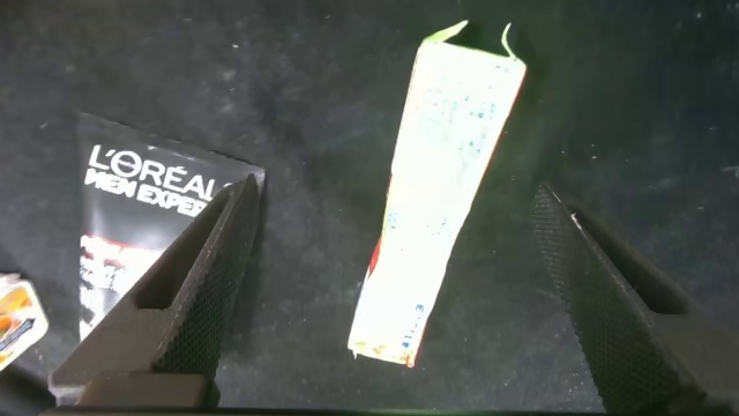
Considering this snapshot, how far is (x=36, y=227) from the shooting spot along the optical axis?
0.577 feet

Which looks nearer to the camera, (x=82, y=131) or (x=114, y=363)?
(x=114, y=363)

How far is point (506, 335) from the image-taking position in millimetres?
164

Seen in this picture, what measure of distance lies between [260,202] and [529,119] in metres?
0.102

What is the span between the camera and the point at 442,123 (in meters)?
0.106

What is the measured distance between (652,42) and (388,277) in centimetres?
10.6

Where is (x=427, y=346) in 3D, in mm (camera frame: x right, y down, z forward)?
(28, 63, 175)

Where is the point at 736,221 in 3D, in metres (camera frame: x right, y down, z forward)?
(0.122, 0.003, 0.123)

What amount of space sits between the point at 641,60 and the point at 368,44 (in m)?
0.078

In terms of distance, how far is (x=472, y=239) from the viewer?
0.143 metres

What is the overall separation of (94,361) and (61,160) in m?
0.126

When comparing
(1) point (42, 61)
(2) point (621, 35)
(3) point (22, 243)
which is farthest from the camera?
(3) point (22, 243)

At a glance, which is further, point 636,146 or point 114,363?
point 636,146

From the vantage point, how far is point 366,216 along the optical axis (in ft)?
0.475

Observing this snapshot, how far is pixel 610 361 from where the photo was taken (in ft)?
0.275

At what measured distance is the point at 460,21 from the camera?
0.107 m

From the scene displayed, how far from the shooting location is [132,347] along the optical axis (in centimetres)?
6.8

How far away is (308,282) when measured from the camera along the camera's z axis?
0.546 ft

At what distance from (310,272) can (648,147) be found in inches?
5.15

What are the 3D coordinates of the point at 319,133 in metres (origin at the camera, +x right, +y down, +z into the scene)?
(-0.017, -0.027, 0.131)

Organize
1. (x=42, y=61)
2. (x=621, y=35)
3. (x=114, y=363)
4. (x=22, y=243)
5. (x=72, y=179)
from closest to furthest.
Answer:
(x=114, y=363) < (x=621, y=35) < (x=42, y=61) < (x=72, y=179) < (x=22, y=243)

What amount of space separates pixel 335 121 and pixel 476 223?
0.207 ft

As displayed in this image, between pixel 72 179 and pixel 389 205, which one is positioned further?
pixel 72 179
